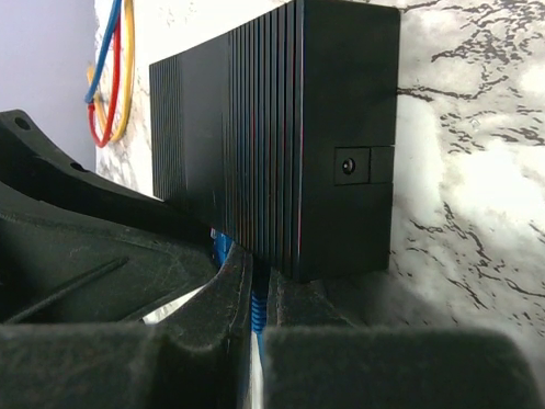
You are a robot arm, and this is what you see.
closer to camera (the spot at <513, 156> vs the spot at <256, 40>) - The spot at <513, 156>.
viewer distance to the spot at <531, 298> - 0.081 meters.
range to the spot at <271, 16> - 0.103 meters.
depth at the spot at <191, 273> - 0.171 meters.
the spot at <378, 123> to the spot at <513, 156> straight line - 0.033 meters.
